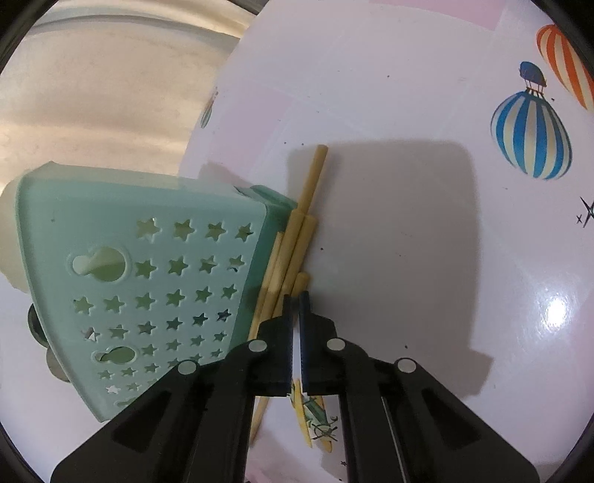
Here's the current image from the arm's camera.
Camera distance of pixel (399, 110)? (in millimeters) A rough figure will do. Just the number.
82
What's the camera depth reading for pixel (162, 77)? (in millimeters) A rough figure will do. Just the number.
720
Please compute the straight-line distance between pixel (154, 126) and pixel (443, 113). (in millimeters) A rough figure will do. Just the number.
1208
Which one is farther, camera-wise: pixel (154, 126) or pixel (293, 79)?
pixel (154, 126)
